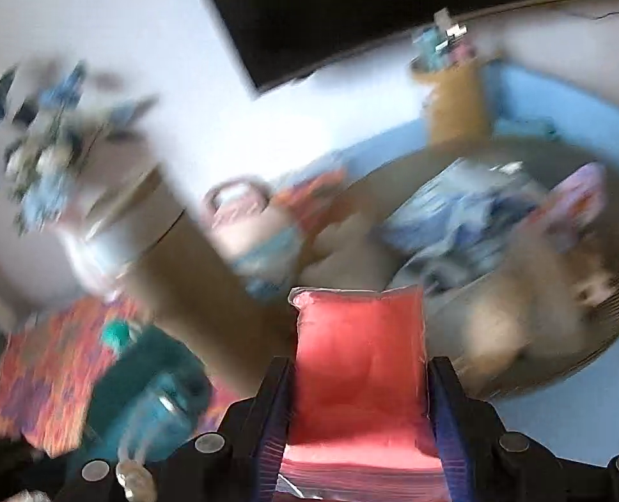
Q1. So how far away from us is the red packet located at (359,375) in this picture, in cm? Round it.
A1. 11

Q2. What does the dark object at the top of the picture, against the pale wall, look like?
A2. It looks like a flat black screen, such as a television.

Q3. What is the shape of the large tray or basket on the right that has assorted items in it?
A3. It is round with a curved rim.

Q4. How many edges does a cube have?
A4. 12 edges

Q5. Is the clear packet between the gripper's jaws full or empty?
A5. It is full.

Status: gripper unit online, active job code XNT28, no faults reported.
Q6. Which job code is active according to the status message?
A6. XNT28

